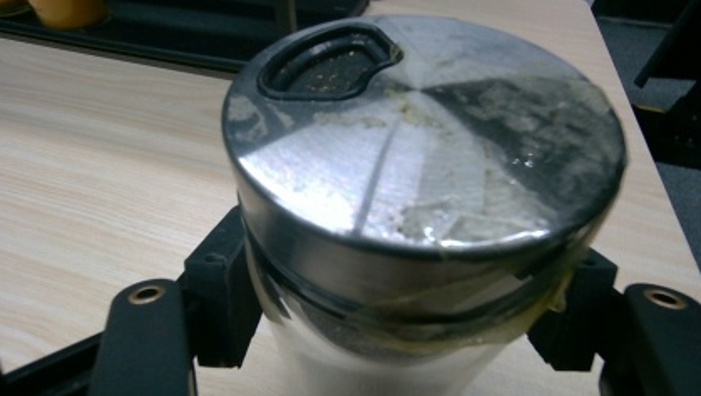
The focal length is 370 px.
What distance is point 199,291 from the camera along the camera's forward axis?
2.77 inches

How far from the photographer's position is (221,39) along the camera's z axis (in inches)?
12.09

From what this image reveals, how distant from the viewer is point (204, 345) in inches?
2.86

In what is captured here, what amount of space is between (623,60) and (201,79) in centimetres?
228.5

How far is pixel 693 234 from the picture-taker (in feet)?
3.617

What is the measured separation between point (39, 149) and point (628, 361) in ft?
1.005

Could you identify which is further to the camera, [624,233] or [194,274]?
[624,233]

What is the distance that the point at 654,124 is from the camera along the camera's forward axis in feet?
4.534

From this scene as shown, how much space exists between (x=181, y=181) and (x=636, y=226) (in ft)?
0.842

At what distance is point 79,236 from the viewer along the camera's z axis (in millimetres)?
186

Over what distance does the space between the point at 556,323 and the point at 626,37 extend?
2722mm

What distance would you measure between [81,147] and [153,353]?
0.240 m

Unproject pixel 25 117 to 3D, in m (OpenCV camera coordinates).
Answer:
(-0.229, -0.057, 0.254)

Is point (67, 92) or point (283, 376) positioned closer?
point (283, 376)

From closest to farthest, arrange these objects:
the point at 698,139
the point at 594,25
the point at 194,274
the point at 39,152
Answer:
the point at 194,274
the point at 39,152
the point at 594,25
the point at 698,139

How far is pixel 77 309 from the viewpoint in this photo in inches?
6.29

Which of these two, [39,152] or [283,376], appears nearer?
[283,376]

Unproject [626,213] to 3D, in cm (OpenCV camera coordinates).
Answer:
(15.4, 0.8, 20.2)

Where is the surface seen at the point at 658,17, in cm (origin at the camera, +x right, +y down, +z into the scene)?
(179.1, -105.2, 211.3)

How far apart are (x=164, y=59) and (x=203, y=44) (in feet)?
0.111

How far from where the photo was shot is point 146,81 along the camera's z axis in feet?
0.948

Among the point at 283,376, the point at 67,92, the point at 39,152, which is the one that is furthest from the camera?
the point at 67,92

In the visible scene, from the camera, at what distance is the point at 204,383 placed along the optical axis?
5.52 inches
